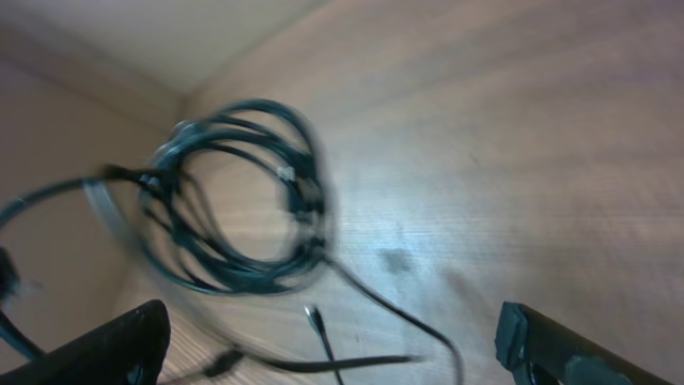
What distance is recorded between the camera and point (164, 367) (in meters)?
0.51

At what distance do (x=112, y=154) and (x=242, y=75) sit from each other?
373 millimetres

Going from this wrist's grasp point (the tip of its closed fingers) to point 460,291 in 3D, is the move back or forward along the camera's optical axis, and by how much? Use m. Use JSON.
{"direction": "forward", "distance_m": 0.161}

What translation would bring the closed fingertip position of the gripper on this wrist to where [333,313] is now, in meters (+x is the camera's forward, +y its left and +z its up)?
(0.234, 0.004, -0.081)

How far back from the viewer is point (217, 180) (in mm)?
594

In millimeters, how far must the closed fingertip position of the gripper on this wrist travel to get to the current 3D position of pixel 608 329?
186

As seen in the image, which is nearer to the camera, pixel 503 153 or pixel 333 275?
pixel 503 153

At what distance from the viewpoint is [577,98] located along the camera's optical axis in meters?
0.24

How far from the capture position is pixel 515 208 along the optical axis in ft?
0.81

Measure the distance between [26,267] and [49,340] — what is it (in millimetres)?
150

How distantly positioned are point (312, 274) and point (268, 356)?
102 mm

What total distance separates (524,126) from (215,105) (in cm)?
61.5

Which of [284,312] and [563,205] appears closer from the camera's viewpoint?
[563,205]

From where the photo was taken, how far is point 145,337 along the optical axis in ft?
0.27

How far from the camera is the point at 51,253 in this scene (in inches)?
27.11

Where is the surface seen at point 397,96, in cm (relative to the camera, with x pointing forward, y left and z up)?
(36.6, -6.2, 10.0)

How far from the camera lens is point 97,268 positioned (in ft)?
2.44

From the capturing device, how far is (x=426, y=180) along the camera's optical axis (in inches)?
12.09

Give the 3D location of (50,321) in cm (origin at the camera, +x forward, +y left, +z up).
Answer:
(67.8, 56.8, -25.6)

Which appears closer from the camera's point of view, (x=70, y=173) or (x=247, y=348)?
(x=247, y=348)

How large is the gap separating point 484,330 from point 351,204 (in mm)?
172

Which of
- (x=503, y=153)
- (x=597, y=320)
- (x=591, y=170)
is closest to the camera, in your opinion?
(x=597, y=320)

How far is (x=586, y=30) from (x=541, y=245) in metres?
0.17

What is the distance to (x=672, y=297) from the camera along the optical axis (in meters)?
0.18

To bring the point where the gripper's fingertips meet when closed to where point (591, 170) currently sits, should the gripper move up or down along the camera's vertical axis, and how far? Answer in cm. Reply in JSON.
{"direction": "up", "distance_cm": 4.8}

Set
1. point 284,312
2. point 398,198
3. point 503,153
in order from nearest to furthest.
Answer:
point 503,153 < point 398,198 < point 284,312

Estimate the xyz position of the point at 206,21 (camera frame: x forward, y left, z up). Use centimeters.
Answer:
(64.6, 24.7, 31.8)
